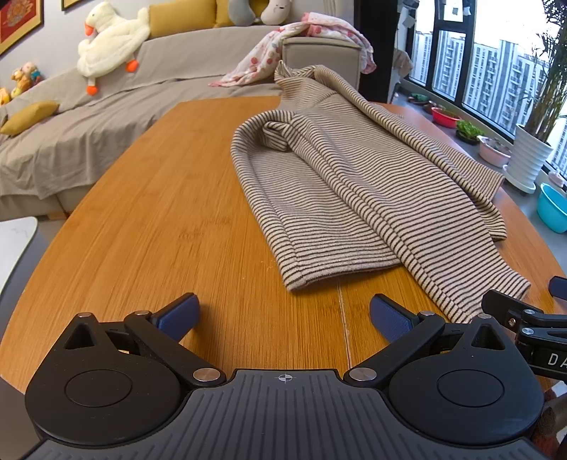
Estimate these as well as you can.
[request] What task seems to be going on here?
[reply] Folding a striped garment
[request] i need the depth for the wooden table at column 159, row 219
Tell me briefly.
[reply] Estimated at 0.220m.
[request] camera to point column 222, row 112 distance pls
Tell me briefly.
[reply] 0.439m, roughly.
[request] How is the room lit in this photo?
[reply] It is brightly lit, with daylight coming through the windows on the right.
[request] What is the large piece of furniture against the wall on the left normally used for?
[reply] It is normally used for sitting or lounging on.
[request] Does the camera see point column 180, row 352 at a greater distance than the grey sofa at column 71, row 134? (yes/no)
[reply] No.
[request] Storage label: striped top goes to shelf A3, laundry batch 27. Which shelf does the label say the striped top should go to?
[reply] The label says it should go to shelf A3.
